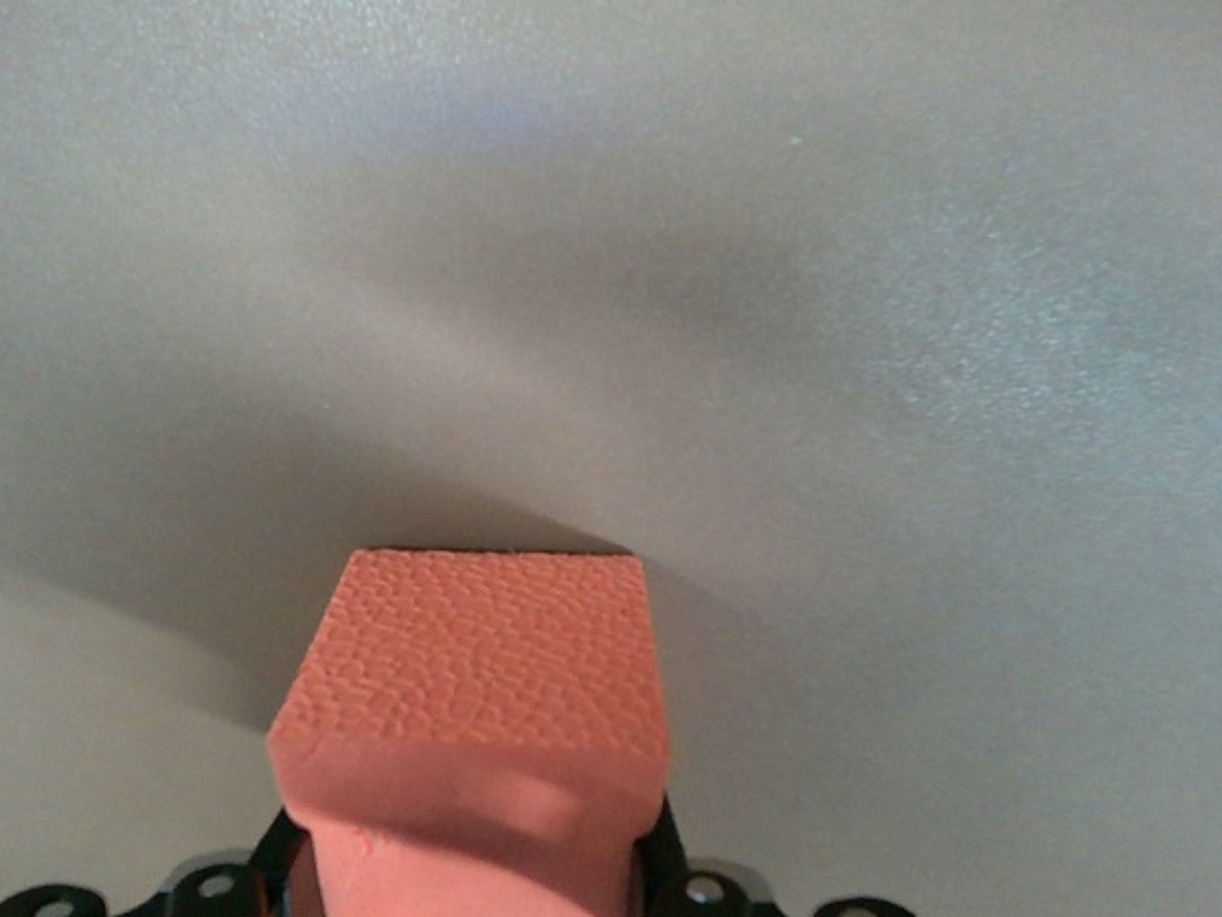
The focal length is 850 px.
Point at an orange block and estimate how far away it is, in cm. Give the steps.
Position in the image: (468, 740)
Endpoints: (278, 777), (664, 788)
Span in pixels = √((664 - 278)² + (788 - 777)²) = 386 px
Actual span ≈ 5.8 cm
Depth = focal length × actual span / span in pixels = 850 × 5.8 / 386 = 12.8 cm
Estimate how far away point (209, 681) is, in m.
0.19
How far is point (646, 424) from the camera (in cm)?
16.4
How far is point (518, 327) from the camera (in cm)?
15.7
